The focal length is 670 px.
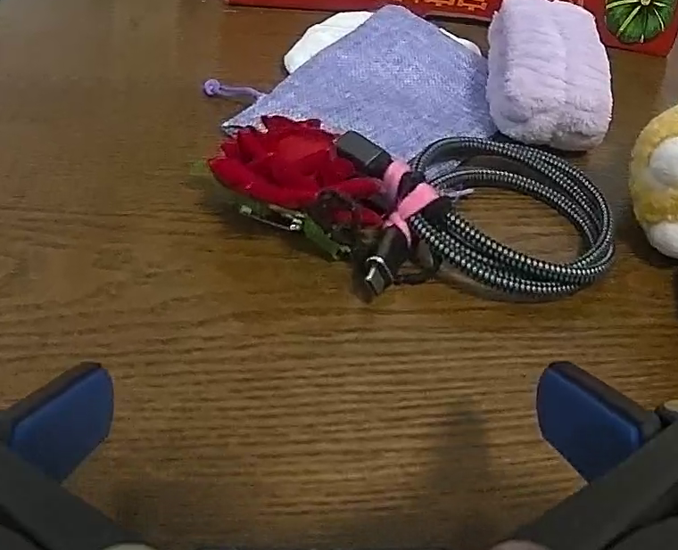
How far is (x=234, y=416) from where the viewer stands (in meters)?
0.181

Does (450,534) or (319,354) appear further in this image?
(319,354)

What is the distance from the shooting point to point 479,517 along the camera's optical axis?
164 mm

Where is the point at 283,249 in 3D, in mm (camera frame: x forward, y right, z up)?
(234, -20, 9)

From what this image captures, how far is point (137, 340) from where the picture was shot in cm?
19.6

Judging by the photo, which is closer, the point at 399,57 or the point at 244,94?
the point at 244,94

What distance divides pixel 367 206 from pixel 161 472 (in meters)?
0.113

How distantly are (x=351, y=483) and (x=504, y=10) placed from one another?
24.8 cm

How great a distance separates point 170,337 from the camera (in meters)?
0.199

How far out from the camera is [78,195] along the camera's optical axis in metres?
0.245

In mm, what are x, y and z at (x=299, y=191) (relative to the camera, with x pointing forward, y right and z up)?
(214, -13, 27)

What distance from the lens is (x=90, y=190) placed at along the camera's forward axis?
248 millimetres

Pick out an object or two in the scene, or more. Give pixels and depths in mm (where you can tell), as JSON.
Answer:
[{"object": "lilac plush roll", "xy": [549, 75], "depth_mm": 275}, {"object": "coiled braided cable", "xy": [509, 217]}, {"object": "purple pouch", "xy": [376, 93], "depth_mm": 307}]

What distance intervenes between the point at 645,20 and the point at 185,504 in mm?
429

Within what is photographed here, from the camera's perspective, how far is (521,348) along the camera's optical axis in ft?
0.688

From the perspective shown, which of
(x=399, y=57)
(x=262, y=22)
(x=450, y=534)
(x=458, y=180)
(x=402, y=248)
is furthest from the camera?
(x=262, y=22)

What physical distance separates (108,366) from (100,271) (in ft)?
0.138

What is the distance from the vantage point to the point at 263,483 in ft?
0.545
